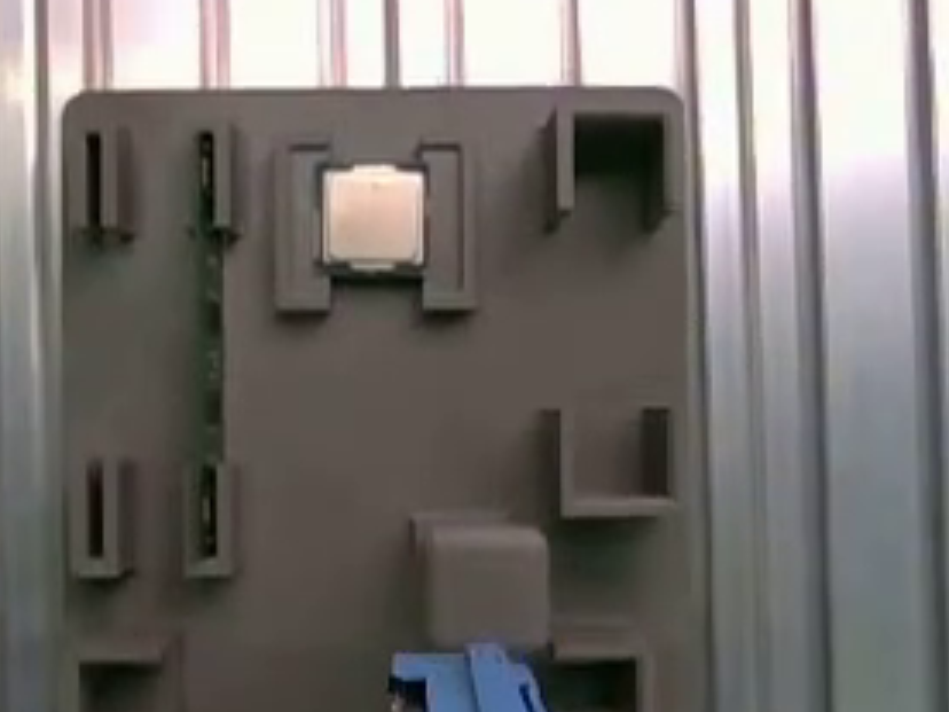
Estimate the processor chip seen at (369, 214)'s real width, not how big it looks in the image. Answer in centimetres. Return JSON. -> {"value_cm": 3.2}
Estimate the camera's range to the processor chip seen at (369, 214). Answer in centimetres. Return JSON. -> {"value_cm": 43.7}
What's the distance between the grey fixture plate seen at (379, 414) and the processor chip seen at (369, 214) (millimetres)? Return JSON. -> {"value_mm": 65}
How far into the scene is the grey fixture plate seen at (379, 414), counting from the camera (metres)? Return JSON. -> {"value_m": 0.448}
